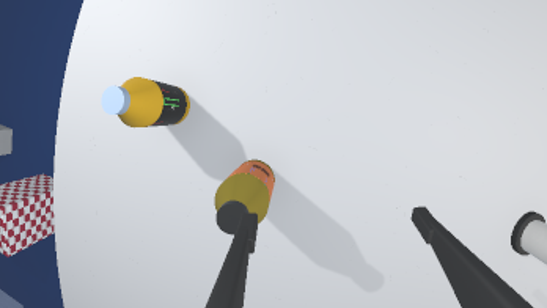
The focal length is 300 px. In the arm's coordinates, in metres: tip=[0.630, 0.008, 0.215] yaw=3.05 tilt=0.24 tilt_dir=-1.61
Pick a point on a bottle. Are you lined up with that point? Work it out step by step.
Bottle: at (244, 194)
Going straight down, the gripper lands at: (308, 155)
Error right in the image ≈ -0.074 m
Error up in the image ≈ -0.019 m
Image right, in the arm's axes = (cos(yaw), sin(yaw)) = (cos(3.05), sin(3.05)) = (-0.996, 0.091)
Image up, in the arm's axes = (-sin(yaw), cos(yaw)) = (-0.091, -0.996)
Move = error right × image right + error up × image up = -0.074 × (-0.996, 0.091) + (-0.019) × (-0.091, -0.996) = (0.075, 0.012) m
New position = tip + move = (0.630, 0.008) + (0.075, 0.012) = (0.705, 0.020) m
Length of the move = √(0.075² + 0.012²) = 0.076 m
Lined up (within 0.02 m)? 0.076 ≥ 0.02, so no
